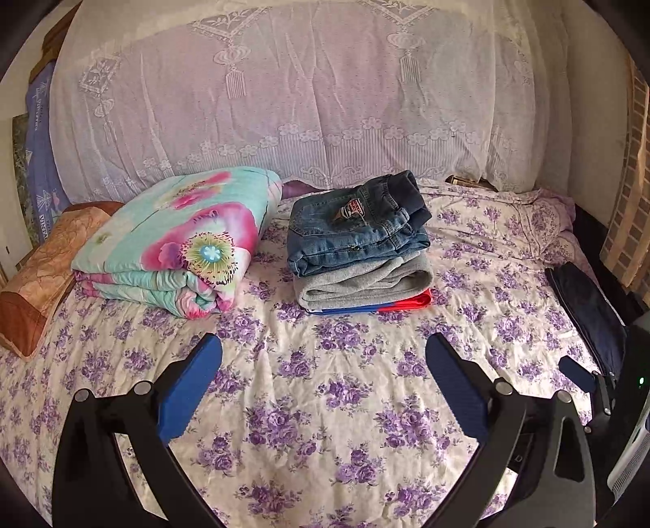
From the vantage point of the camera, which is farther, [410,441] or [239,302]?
[239,302]

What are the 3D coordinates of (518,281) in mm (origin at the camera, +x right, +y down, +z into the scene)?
(456, 33, 453)

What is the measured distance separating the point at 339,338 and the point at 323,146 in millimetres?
494

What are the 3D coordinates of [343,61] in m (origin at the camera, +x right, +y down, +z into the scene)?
(0.052, -0.509, 0.461)

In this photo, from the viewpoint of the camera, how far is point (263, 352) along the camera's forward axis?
0.329 m

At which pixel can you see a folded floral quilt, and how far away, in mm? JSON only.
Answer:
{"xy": [179, 240], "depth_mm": 349}

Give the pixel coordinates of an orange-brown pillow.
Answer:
(41, 276)

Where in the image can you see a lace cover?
(305, 94)

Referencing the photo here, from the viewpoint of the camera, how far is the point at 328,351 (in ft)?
1.110

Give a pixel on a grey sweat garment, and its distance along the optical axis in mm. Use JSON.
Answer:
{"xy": [366, 284], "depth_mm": 376}

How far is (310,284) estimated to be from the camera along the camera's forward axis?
361 millimetres

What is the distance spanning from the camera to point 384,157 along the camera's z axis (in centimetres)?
59.4

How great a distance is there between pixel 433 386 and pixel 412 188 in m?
0.287

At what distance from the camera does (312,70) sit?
479 mm

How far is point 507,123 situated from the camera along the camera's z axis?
0.468 meters

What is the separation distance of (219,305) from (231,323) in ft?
0.121

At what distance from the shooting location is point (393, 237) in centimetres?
35.6

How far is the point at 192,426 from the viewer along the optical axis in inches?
8.67

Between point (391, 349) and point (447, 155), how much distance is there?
1.684 feet

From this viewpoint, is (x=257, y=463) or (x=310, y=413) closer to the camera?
(x=257, y=463)

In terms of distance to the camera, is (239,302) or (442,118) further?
(442,118)
